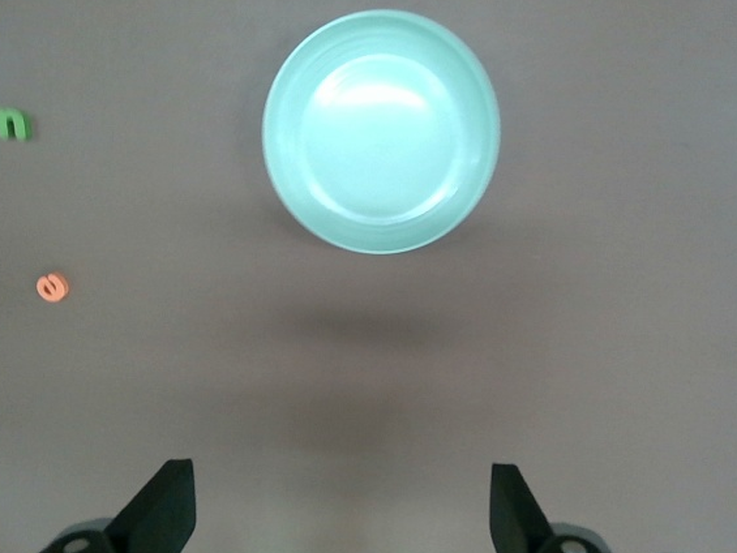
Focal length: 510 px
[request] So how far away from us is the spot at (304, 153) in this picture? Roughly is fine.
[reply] 45 cm.
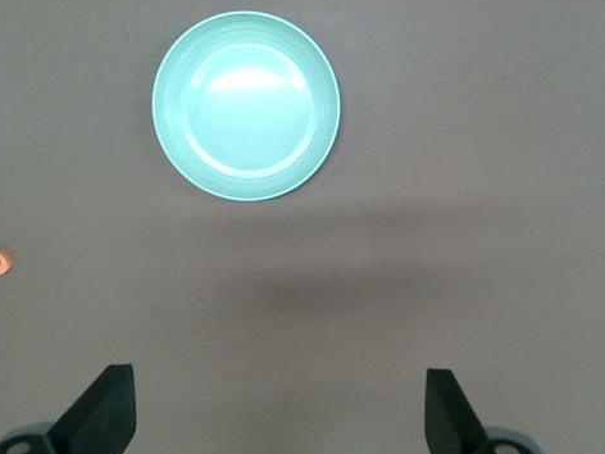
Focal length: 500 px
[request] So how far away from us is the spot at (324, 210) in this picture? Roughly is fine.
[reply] 57 cm.
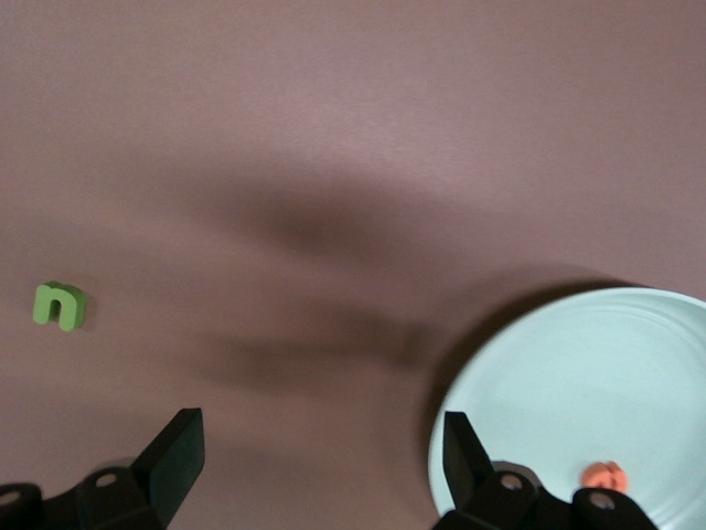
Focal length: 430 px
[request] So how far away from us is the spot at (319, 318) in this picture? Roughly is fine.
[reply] 25 cm.
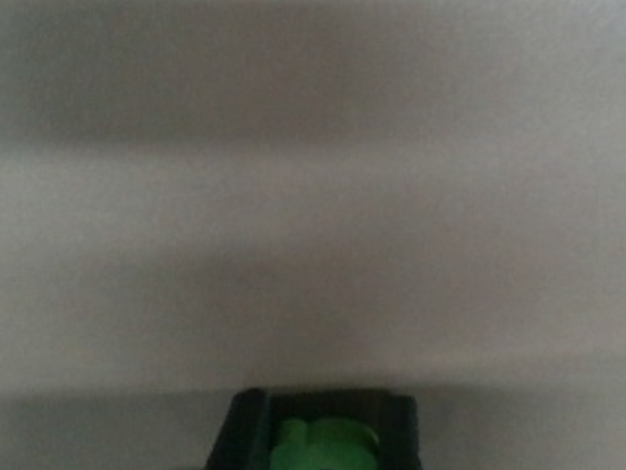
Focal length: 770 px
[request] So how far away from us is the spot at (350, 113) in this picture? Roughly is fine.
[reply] 14 cm.
